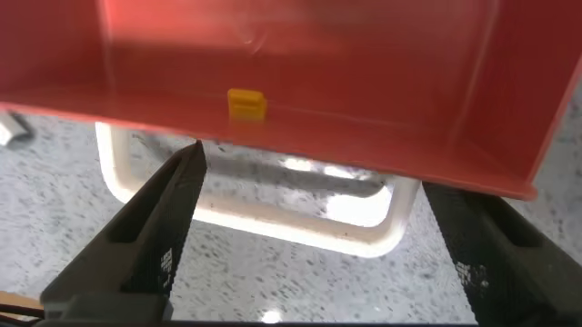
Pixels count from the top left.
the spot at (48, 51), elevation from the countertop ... 4.3 centimetres
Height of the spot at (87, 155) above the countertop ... 0.0 centimetres
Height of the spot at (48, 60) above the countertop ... 4.3 centimetres
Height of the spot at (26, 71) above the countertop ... 5.4 centimetres
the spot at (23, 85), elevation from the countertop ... 5.6 centimetres
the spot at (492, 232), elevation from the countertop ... 8.0 centimetres
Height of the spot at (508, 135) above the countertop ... 4.2 centimetres
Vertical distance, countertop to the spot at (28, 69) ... 5.3 centimetres
